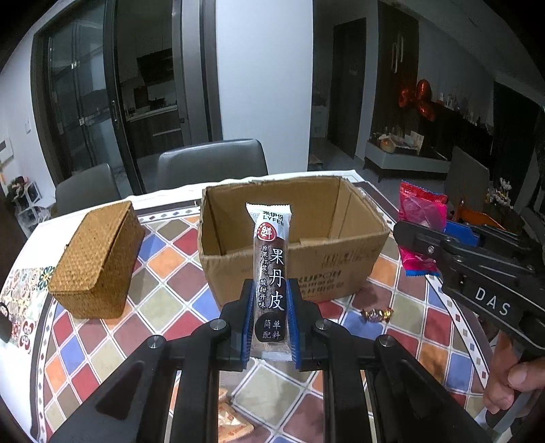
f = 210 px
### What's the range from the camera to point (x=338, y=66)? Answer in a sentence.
The z-distance from the camera to point (x=338, y=66) is 234.1 centimeters.

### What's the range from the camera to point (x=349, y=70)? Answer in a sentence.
The z-distance from the camera to point (x=349, y=70) is 214.1 centimeters.

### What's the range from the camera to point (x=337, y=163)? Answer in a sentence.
The z-distance from the camera to point (x=337, y=163) is 249.8 centimeters.

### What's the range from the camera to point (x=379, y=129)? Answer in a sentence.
The z-distance from the camera to point (x=379, y=129) is 206.1 centimeters.

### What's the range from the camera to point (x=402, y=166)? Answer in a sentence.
The z-distance from the camera to point (x=402, y=166) is 201.1 centimeters.

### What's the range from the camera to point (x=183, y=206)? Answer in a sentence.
The z-distance from the camera to point (x=183, y=206) is 53.8 centimeters.

